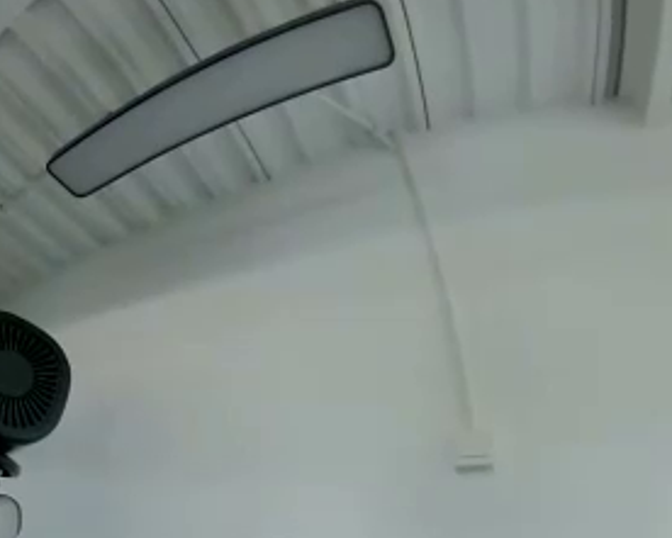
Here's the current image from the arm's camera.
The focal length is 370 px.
What's the 3D distance pixel (432, 249) to pixel (395, 286)? A rough figure will do. -> 17 cm
Work out which of pixel (166, 500) and pixel (432, 249) is closer to the camera. -> pixel (166, 500)
In this picture, how far from the camera is pixel (592, 507)? A rough figure will do. -> 63 cm
How far is pixel (359, 183) from me, looking through this camera? A rough figure will do. -> 145 cm
Depth estimate for pixel (580, 436), please. A rough figure will do. -> 73 cm
Looking at this photo, what's the depth of pixel (476, 125)? A rough figure will do. -> 147 cm
What's the spatial distance between pixel (476, 125) and pixel (592, 507)? A rough figure will do. -> 134 cm
How distant is pixel (580, 436) from pixel (166, 500)? A rough figure will do. -> 112 cm
